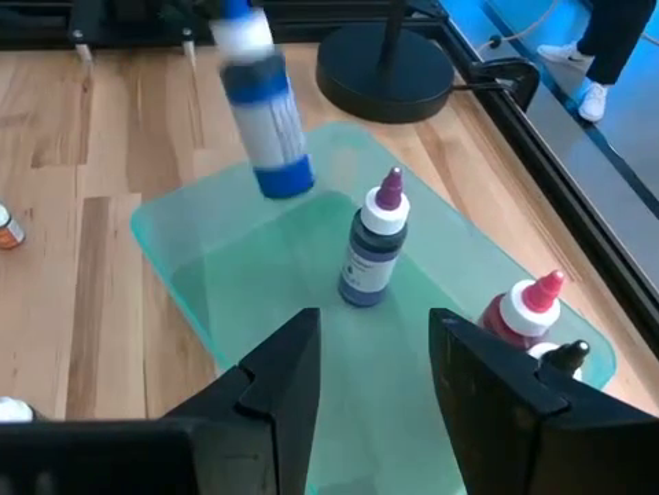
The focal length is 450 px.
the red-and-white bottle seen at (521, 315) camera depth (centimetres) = 22.4
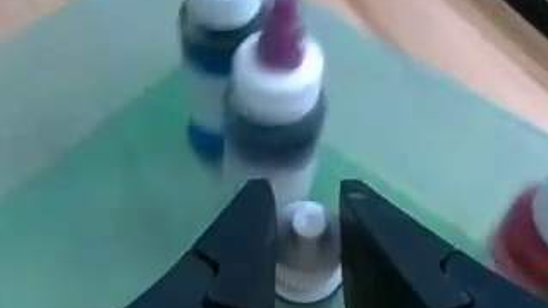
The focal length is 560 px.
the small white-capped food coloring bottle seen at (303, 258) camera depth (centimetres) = 10.3
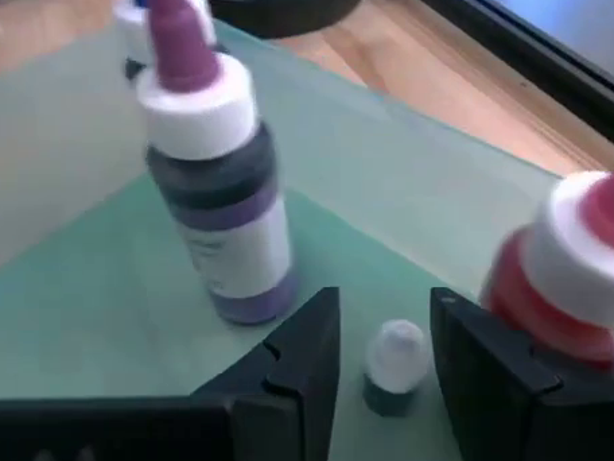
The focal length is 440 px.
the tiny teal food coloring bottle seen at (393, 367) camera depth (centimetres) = 13.0
